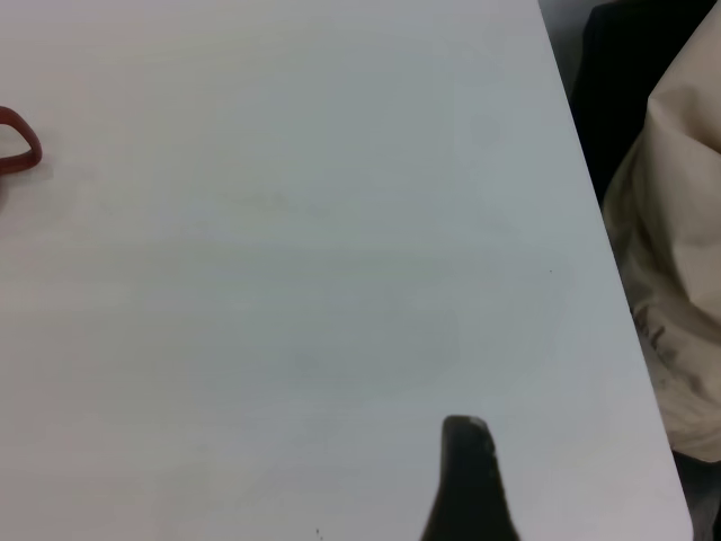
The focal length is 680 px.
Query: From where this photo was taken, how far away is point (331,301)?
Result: Point (331,301) sits about 20.6 in away.
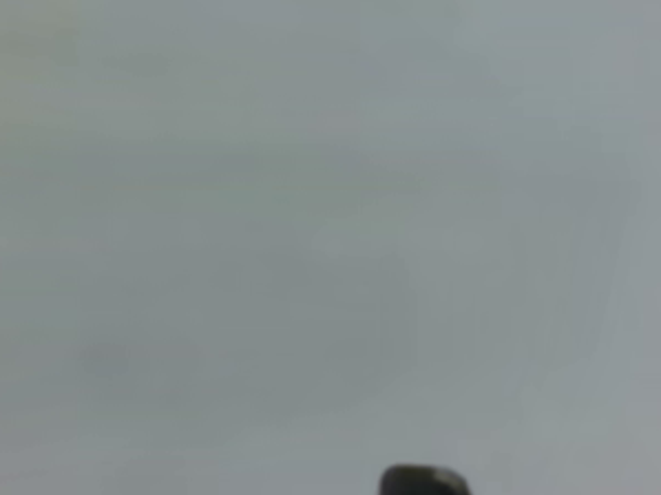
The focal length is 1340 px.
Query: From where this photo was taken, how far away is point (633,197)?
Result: Point (633,197) sits about 22.5 in away.
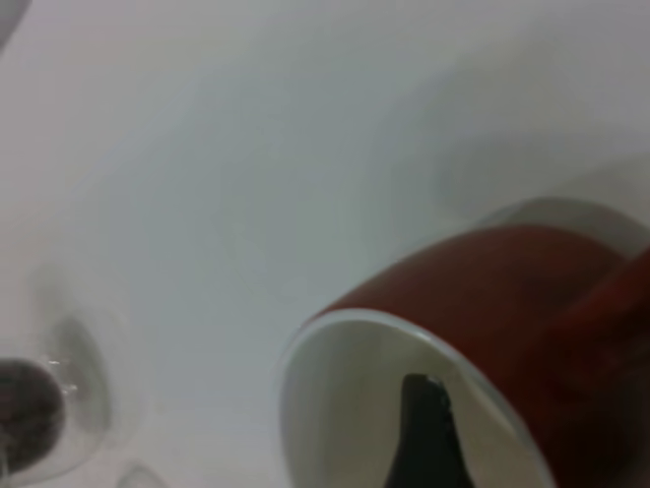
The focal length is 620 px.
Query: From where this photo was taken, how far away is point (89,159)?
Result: Point (89,159) sits about 14.6 in away.
